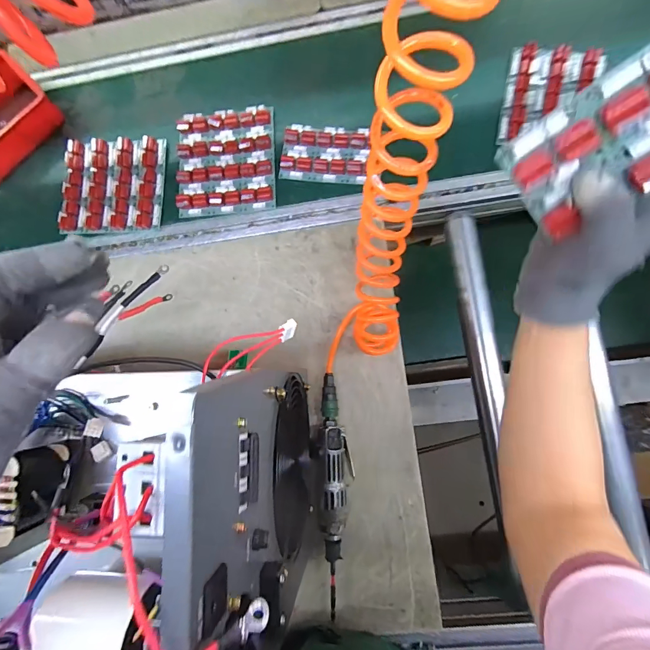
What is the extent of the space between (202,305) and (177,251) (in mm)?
114

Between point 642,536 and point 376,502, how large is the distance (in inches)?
14.70

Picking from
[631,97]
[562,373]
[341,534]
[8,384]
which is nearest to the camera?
[8,384]

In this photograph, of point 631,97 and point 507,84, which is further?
point 507,84

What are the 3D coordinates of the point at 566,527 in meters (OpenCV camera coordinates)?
(0.185, 0.155, 0.289)

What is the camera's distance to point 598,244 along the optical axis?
0.253 m

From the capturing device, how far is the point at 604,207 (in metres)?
0.242

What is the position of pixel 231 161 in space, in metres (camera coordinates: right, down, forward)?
(-0.157, -0.273, 0.632)

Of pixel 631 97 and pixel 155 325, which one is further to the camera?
pixel 155 325

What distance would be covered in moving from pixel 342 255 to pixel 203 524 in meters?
0.456

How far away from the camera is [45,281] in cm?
18.9

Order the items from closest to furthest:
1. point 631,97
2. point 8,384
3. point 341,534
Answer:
point 8,384 < point 631,97 < point 341,534

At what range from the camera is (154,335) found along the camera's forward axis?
615mm

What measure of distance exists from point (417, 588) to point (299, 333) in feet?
1.312

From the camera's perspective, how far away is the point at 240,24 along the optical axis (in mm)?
684

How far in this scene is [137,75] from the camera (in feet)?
2.233

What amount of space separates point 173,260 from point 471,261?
0.490 metres

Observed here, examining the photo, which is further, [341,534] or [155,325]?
[155,325]

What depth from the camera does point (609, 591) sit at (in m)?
0.233

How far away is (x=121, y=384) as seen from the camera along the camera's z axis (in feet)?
1.216

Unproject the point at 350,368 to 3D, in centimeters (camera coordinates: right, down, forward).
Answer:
(3.8, 6.7, 57.9)

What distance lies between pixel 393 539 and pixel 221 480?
0.409 meters

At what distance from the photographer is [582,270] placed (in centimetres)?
26.6
